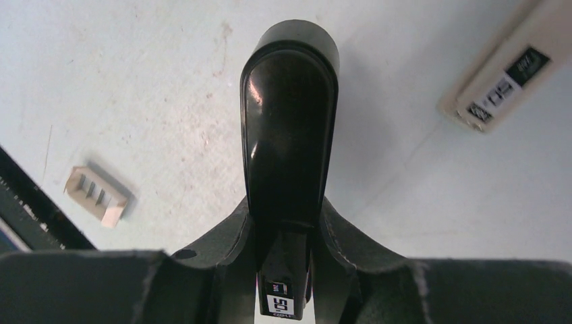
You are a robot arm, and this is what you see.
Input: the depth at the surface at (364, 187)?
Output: 8.7in
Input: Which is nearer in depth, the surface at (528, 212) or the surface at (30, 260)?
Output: the surface at (30, 260)
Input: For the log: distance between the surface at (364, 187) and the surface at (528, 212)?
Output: 4.3in
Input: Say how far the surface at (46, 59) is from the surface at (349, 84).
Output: 11.1in
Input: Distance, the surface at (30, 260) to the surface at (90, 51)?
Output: 11.4in
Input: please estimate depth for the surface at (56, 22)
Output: 10.1in
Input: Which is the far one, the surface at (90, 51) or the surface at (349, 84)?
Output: the surface at (90, 51)
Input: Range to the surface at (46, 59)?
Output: 10.6in
